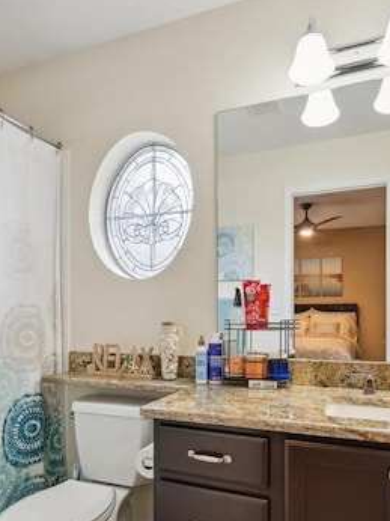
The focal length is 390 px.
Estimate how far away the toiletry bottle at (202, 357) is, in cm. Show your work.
Opposite edges: (201, 335), (201, 384)
Physical size ≈ 20.9 cm
Size in the image = 384 − 335 = 49 px
Distance from the camera = focal length × physical size / size in the image = 390 × 20.9 / 49 = 166.3 cm
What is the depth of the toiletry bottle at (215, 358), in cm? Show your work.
Opposite edges: (215, 333), (215, 383)
Physical size ≈ 21.5 cm
Size in the image = 383 − 333 = 50 px
Distance from the camera = focal length × physical size / size in the image = 390 × 21.5 / 50 = 167.7 cm
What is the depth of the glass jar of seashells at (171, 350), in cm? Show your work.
Opposite edges: (170, 321), (170, 380)
Physical size ≈ 27.5 cm
Size in the image = 380 − 321 = 59 px
Distance from the camera = focal length × physical size / size in the image = 390 × 27.5 / 59 = 181.8 cm
